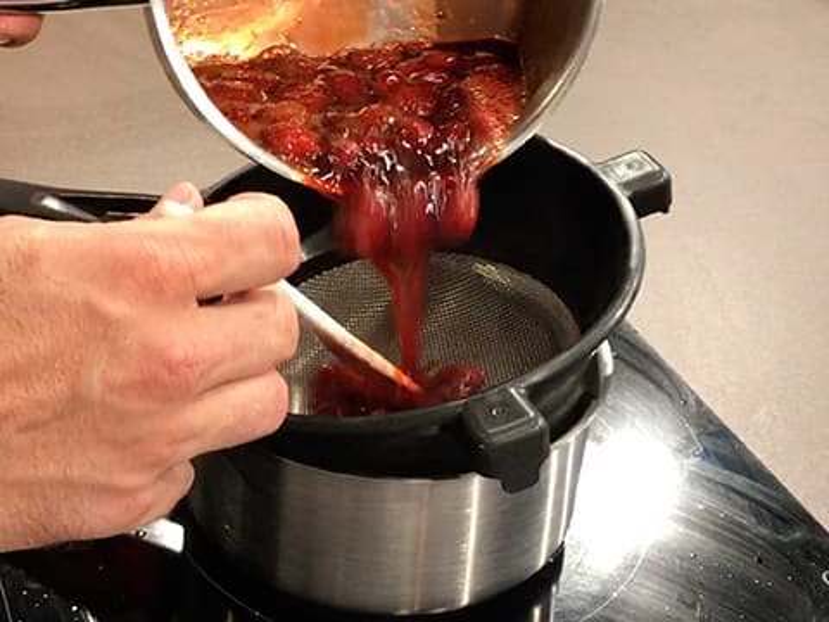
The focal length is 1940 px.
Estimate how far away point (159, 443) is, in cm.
62.5
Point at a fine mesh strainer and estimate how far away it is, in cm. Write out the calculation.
Position in the image: (449, 327)
Opposite edges: (301, 334), (570, 317)
Span in pixels = sqrt((570 - 301)**2 + (334 - 317)**2) = 270 px
Actual span ~ 12.0 cm
Depth = focal length * actual span / span in pixels = 1940 * 12.0 / 270 = 86.2 cm
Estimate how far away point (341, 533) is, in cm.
71.3
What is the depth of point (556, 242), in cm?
84.2
